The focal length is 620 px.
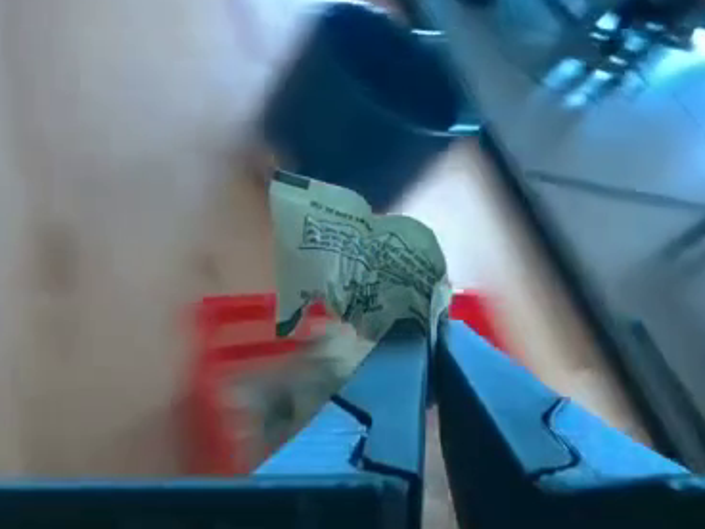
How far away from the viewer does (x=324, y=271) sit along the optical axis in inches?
4.36

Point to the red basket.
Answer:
(255, 376)

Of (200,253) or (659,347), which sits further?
(659,347)

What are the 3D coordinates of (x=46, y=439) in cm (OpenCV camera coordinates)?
(-10.3, 5.9, 21.6)

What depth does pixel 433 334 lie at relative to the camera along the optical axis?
0.330 feet

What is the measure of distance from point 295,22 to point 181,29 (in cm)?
11.4

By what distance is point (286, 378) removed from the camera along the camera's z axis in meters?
0.250

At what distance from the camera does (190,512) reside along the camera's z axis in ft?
0.116

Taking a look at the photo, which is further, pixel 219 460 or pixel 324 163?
pixel 324 163

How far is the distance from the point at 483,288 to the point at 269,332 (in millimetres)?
200

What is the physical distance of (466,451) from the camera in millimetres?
81

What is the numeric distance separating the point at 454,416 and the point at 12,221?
8.97 inches

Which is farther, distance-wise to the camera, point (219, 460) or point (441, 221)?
point (441, 221)

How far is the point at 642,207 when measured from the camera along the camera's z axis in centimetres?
297.3

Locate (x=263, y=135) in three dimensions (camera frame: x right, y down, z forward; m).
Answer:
(-0.048, -0.070, 0.341)

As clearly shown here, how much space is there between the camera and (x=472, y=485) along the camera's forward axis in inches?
3.16

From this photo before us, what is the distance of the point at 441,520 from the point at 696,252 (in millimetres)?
3026

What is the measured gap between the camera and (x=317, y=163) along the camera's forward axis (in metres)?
0.325
